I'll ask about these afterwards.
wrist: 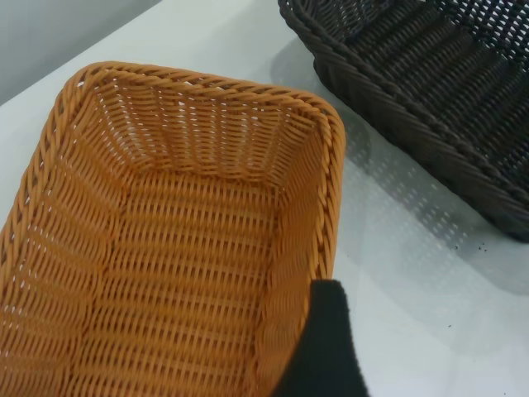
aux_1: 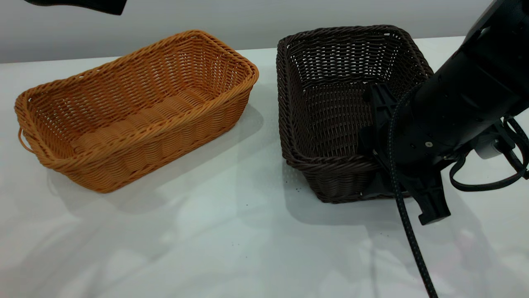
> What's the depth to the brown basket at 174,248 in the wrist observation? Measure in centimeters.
The depth is 37.7 centimetres.
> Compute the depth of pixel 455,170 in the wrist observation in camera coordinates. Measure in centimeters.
Looks like 36.7 centimetres.
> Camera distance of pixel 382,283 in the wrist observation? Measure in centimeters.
Roughly 37.8 centimetres.
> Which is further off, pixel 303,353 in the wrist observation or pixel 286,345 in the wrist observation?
The farther one is pixel 286,345 in the wrist observation.
